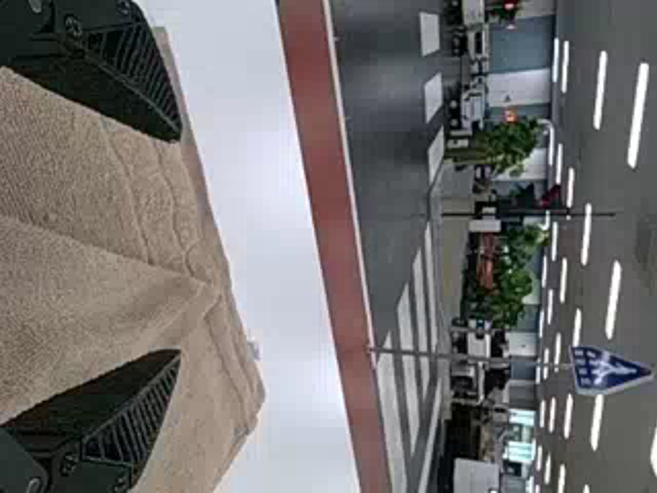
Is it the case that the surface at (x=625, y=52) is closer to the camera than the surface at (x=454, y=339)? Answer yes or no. Yes
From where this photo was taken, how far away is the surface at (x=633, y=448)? 5.00 m
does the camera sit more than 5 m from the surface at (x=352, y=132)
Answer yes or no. No
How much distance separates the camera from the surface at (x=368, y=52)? 3.73 m
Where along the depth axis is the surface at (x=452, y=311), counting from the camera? 9.33 m
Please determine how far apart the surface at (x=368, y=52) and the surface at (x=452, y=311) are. 6.77 m
